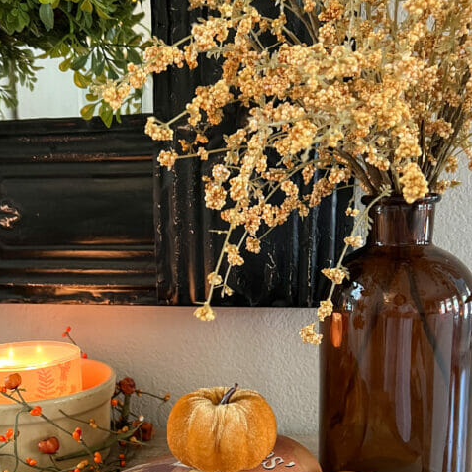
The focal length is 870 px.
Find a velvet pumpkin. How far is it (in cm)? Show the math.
Pixel: (222, 429)
Edges: (167, 430), (275, 428)
Apparent size = sqrt((275 - 167)^2 + (430 - 428)^2) = 108 px
Physical size ≈ 8.1 cm
Distance = focal length * physical size / apparent size = 870 * 8.1 / 108 = 65.2 cm
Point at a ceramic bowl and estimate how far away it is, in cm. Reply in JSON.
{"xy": [32, 428], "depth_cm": 72.2}
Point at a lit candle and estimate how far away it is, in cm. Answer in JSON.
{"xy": [31, 367], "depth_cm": 75.5}
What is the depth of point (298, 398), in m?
0.872
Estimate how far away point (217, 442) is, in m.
0.647
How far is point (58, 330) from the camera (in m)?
0.915
